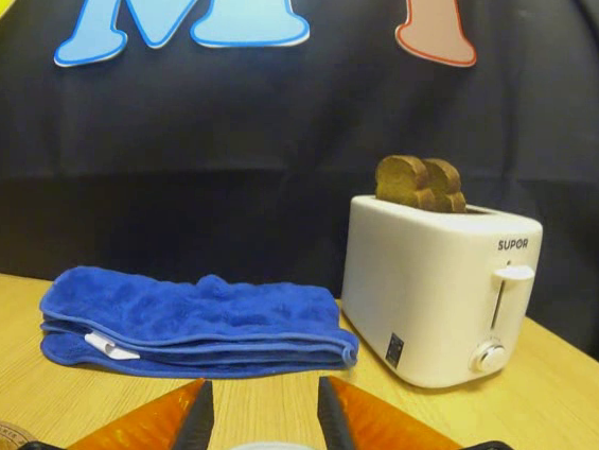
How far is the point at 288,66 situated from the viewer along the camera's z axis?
1.289 feet

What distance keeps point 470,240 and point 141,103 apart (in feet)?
1.30

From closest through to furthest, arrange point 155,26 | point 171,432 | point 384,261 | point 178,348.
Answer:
1. point 171,432
2. point 178,348
3. point 384,261
4. point 155,26

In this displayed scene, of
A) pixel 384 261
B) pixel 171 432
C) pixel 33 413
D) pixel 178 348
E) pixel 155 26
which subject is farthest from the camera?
pixel 155 26

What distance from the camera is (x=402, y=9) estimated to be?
404mm

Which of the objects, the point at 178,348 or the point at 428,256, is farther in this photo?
the point at 178,348

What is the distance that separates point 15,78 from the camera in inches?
12.77

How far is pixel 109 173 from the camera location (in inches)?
15.01

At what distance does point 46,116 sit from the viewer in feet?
1.14

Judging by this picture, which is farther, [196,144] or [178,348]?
[196,144]

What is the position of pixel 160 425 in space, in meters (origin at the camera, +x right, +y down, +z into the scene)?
(-0.045, 0.077, 0.089)

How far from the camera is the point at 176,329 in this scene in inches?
11.03

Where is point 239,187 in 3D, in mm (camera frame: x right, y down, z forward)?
(-74, -53, 414)

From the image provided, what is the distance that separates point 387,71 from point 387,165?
184 millimetres

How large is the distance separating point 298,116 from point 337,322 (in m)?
0.28

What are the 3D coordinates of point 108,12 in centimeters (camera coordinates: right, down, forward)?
(-25.8, -34.9, 33.4)

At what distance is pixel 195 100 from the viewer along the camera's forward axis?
0.38 metres

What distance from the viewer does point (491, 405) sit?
210 mm

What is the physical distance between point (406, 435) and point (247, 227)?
0.36 m

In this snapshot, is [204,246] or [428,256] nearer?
[428,256]

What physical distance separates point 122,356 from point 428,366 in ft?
0.84

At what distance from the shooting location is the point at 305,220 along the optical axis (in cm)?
43.9

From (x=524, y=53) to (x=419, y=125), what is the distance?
1.040ft
